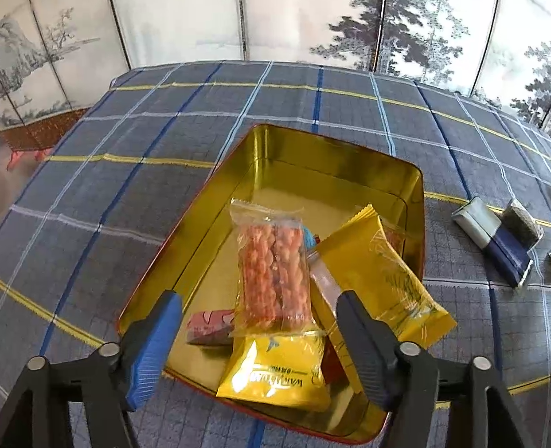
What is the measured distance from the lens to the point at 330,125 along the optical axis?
35.2 cm

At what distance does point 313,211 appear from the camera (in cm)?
26.2

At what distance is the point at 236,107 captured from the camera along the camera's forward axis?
380 mm

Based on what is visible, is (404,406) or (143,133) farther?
(143,133)

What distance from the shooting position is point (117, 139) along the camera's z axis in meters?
0.344

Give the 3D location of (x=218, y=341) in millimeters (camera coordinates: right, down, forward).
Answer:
(-36, 75, 160)

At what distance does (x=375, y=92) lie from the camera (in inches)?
16.66

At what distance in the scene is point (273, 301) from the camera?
5.68 inches

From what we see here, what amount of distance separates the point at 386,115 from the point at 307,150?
0.199 metres

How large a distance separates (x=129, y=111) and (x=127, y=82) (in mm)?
166

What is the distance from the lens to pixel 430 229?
25.0 centimetres

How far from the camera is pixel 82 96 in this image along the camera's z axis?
1022mm

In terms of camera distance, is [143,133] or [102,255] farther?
[143,133]

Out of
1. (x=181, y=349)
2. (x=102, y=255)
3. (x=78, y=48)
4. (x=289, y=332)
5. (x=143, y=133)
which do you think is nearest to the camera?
(x=289, y=332)

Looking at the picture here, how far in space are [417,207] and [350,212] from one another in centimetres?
6.7

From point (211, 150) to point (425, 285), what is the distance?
276mm

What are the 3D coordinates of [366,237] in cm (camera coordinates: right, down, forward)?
(5.9, 0.8, 16.9)
